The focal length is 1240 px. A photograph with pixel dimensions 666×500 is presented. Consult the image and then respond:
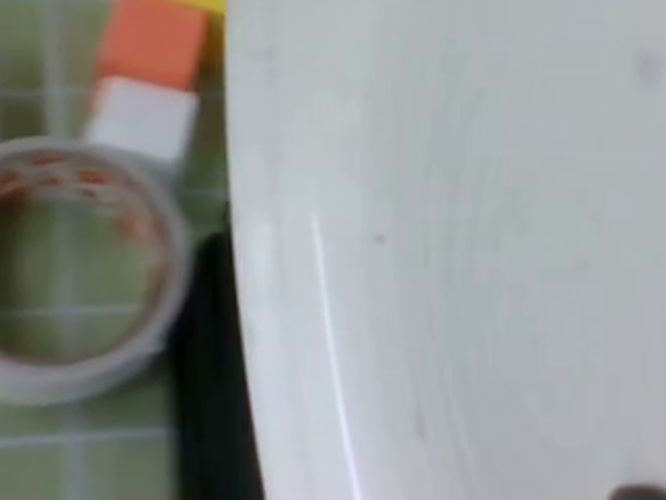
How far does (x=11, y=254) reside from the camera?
438mm

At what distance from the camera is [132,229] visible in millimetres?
438

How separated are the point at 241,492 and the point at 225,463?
1.1 cm

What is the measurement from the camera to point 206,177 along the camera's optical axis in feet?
1.55

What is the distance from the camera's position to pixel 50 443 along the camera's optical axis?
0.41 metres

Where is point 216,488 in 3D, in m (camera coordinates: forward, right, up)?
(0.394, -0.037, -0.076)

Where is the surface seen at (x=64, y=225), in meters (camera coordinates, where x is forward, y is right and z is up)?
(0.447, -0.097, 0.009)

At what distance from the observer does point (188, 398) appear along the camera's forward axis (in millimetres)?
413

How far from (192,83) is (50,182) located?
2.72 inches

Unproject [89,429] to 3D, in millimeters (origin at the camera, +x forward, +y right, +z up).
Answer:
(416, -82, -60)

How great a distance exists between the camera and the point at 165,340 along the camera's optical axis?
434mm

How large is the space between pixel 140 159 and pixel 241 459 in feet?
0.38

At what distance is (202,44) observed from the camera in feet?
1.53

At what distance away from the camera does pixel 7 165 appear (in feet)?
1.39

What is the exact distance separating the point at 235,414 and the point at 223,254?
0.06 meters

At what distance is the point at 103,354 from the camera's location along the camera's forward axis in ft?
1.28
